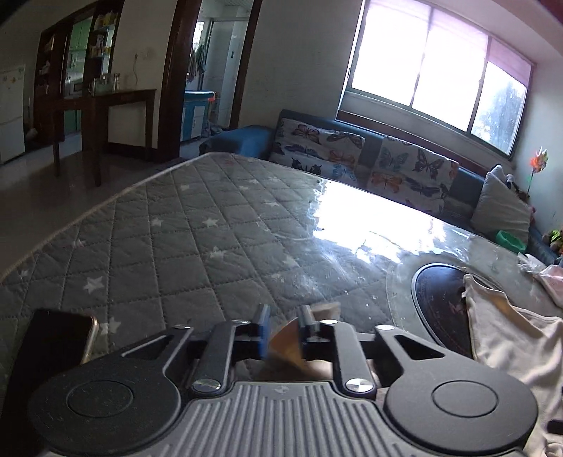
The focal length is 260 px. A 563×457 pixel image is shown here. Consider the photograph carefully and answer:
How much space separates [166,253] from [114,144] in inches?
117.05

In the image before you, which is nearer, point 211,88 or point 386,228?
point 386,228

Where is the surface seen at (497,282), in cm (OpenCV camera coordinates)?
(41.9, 7.0, 37.8)

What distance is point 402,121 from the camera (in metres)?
2.136

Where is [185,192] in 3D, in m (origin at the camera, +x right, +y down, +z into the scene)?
(-0.165, -0.091, 0.414)

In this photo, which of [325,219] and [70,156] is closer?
[325,219]

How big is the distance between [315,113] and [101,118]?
84.57 inches

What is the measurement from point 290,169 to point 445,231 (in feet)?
1.314

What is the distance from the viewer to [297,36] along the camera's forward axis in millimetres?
1523

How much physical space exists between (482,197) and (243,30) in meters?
3.896

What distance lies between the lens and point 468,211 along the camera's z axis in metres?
1.649

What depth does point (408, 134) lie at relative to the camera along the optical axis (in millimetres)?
1908

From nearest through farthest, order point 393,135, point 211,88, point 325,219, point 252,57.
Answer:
point 325,219
point 252,57
point 393,135
point 211,88

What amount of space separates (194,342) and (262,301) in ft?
0.551

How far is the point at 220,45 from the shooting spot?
3.049 m

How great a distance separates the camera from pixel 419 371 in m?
0.060

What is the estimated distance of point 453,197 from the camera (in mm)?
1670

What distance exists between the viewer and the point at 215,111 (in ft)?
10.851

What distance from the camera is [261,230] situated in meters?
0.363

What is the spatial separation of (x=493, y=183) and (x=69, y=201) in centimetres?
334.5

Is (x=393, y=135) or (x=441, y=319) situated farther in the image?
(x=393, y=135)

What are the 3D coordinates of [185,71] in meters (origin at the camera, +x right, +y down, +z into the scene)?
(-0.964, -1.743, 2.045)

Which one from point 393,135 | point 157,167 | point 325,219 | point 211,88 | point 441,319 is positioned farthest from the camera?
point 211,88
